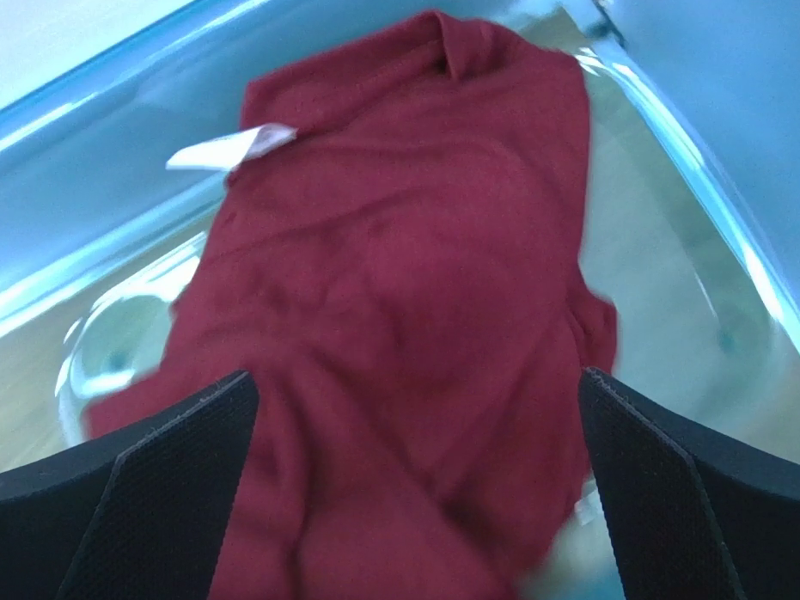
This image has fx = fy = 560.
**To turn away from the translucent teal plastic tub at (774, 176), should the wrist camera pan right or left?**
left

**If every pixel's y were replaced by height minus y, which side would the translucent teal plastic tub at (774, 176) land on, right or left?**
right

